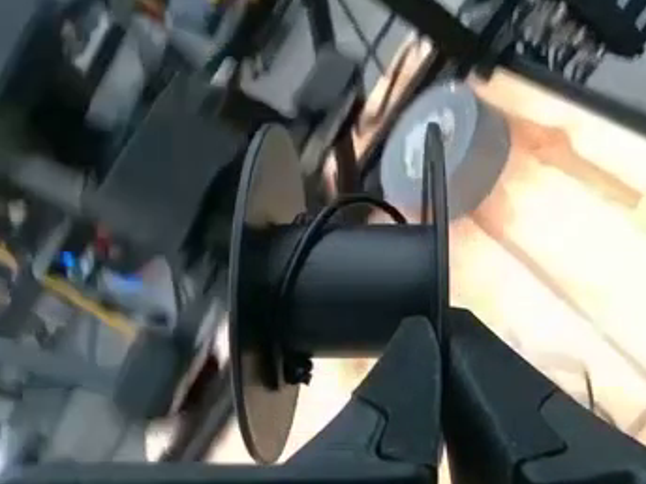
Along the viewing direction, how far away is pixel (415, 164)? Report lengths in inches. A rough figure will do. 25 inches
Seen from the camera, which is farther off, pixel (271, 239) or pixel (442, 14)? pixel (442, 14)
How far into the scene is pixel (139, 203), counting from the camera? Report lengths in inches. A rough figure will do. 10 inches
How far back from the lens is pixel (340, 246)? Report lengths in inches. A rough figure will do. 5 inches
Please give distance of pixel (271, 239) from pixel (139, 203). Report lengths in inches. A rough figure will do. 5 inches
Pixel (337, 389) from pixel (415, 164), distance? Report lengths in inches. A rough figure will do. 10 inches
